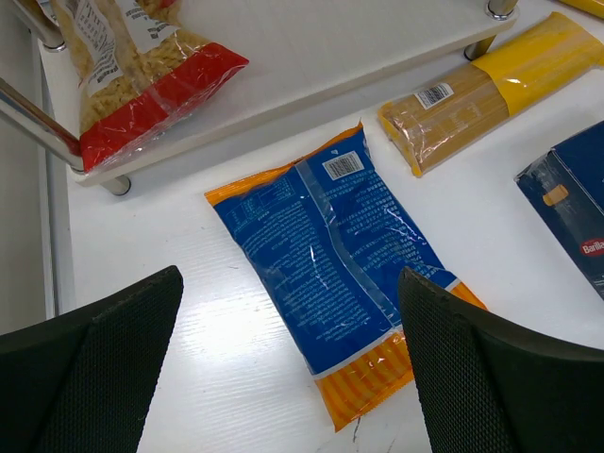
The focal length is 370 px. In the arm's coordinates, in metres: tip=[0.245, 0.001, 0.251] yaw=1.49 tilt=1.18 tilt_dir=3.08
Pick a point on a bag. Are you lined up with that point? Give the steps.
Bag: pixel (327, 240)
Going straight down, the gripper lands at: (305, 311)
Offset right in the image: about 0.022 m
Offset up in the image: about 0.064 m
Image right, in the arm's axes = (cos(yaw), sin(yaw)) = (cos(1.49), sin(1.49)) = (0.081, 0.997)
Image up, in the arm's axes = (-sin(yaw), cos(yaw)) = (-0.997, 0.081)
Move = offset right * image right + offset up * image up = 0.022 * (0.081, 0.997) + 0.064 * (-0.997, 0.081) = (-0.062, 0.027) m
Target = tip + move = (0.245, 0.001) + (-0.062, 0.027) = (0.183, 0.028) m
Distance to move = sqrt((-0.062)^2 + 0.027^2) = 0.068 m
Lined up (within 0.02 m)? 0.068 >= 0.02, so no
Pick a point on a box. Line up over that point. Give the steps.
Box: pixel (562, 183)
Going straight down, the gripper lands at: (305, 311)
Offset right in the image: about 0.247 m
Offset up in the image: about 0.119 m
Image right, in the arm's axes = (cos(yaw), sin(yaw)) = (cos(1.49), sin(1.49)) = (0.081, 0.997)
Image up, in the arm's axes = (-sin(yaw), cos(yaw)) = (-0.997, 0.081)
Move = offset right * image right + offset up * image up = 0.247 * (0.081, 0.997) + 0.119 * (-0.997, 0.081) = (-0.099, 0.256) m
Target = tip + move = (0.245, 0.001) + (-0.099, 0.256) = (0.146, 0.257) m
Distance to move = sqrt((-0.099)^2 + 0.256^2) = 0.274 m
Lined up before the move (within 0.02 m)? 0.274 >= 0.02, so no
